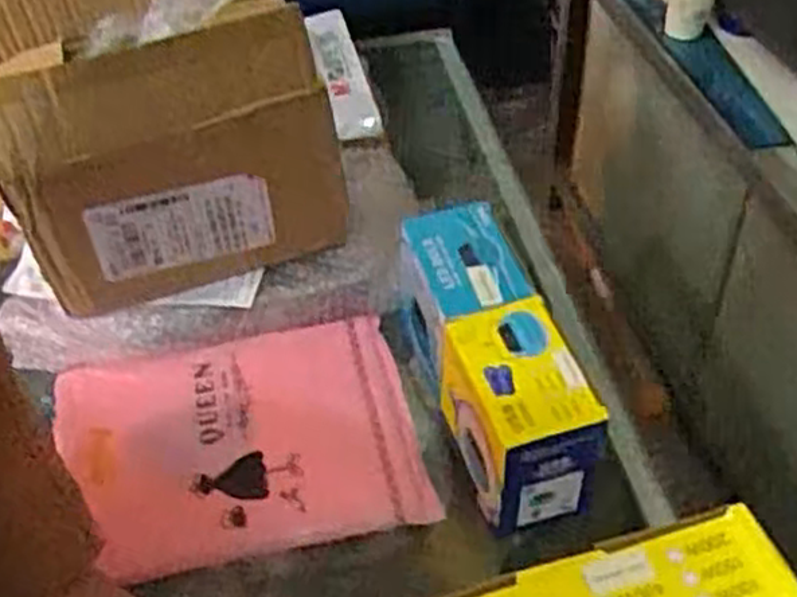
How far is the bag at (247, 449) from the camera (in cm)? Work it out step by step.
Endpoints: (77, 482), (411, 412)
Real size: about 24.7 cm
Size in pixels = sqrt((411 - 77)^2 + (482 - 412)^2) = 341 px
Focal length: about 980 px
Distance = focal length * real size / size in pixels = 980 * 24.7 / 341 = 71.0 cm
